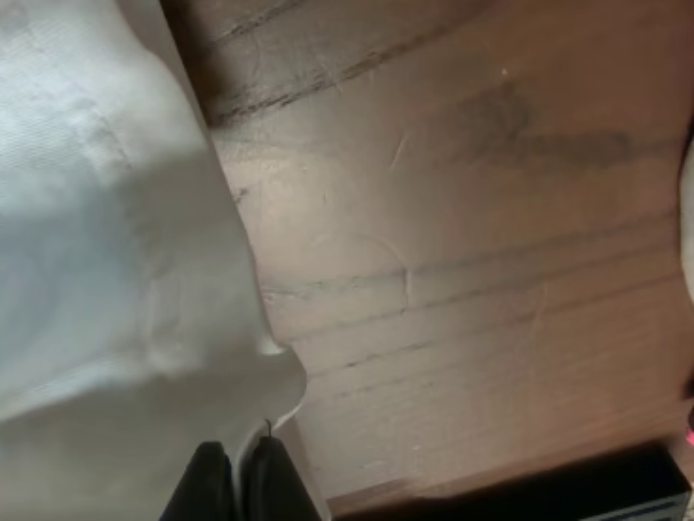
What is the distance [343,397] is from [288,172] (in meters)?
0.09

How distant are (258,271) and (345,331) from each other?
0.04 m

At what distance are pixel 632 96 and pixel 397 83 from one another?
5.0 cm

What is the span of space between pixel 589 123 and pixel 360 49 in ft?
0.18

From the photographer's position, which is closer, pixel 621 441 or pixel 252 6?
pixel 252 6

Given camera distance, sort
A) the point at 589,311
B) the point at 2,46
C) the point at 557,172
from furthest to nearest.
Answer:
1. the point at 589,311
2. the point at 557,172
3. the point at 2,46

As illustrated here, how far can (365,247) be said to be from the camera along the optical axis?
14.7 centimetres

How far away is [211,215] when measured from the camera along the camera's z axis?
12.7 cm

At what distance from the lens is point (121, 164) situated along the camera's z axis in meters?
0.11

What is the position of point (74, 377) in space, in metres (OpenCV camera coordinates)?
(-0.071, 0.031, 0.150)

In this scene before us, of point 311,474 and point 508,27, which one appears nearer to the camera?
point 508,27

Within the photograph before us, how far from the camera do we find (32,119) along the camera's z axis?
0.10 metres

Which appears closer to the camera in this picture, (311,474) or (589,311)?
(589,311)

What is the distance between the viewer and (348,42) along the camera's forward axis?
0.11m

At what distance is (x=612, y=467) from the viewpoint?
272 millimetres

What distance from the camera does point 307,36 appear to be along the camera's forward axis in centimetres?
10.5

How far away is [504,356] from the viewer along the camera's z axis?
0.642 feet

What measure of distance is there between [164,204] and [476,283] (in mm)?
85

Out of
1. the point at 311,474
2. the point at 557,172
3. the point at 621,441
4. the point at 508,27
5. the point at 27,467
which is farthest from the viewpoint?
the point at 621,441

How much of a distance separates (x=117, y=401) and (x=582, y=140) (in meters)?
0.13

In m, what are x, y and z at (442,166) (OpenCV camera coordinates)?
(0.020, -0.020, 0.135)

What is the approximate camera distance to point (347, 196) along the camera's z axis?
0.13 metres

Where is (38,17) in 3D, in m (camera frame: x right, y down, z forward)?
(-0.049, -0.039, 0.091)
